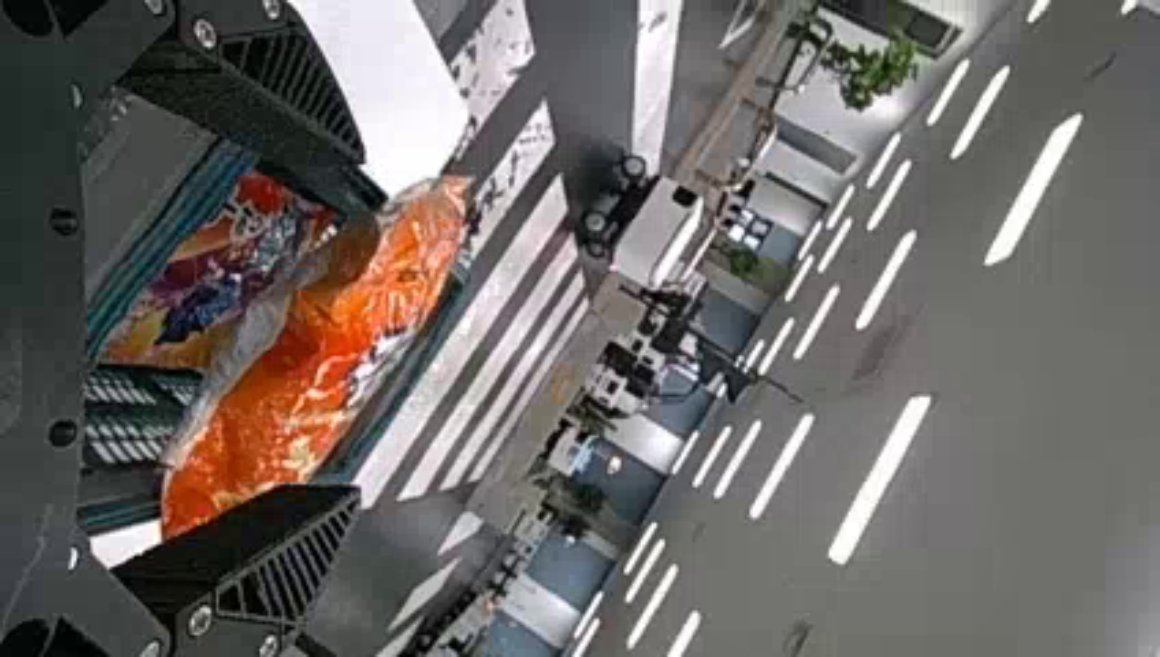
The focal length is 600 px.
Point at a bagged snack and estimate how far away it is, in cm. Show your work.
Position in the image: (280, 403)
Edge pixels: (252, 311), (366, 395)
Size in the image = √((366 − 252)² + (395 − 311)²) = 142 px
Physical size ≈ 6.5 cm
Distance from the camera = focal length × physical size / size in the image = 600 × 6.5 / 142 = 27.5 cm
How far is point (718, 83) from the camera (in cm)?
621.9
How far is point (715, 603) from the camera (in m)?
5.67
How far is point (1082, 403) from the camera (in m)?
2.61
